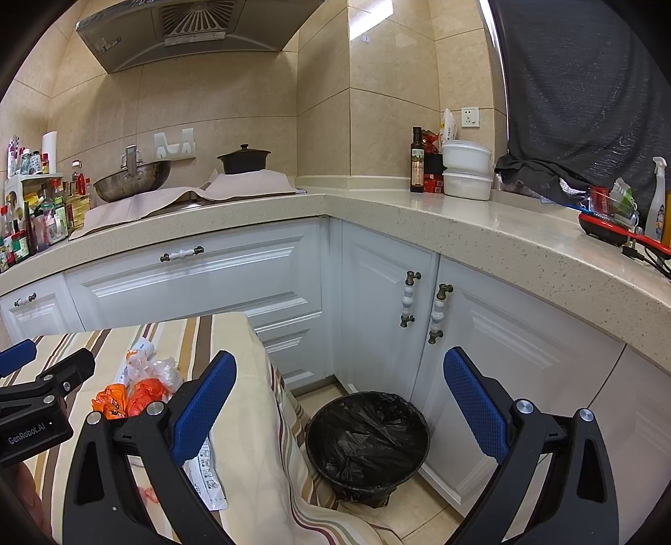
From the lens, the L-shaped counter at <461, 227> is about 0.33 meters away.
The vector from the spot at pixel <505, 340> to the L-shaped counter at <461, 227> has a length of 0.18 meters.
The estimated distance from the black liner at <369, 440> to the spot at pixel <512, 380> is 0.38 meters.
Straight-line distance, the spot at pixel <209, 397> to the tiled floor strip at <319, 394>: 1.01 meters.
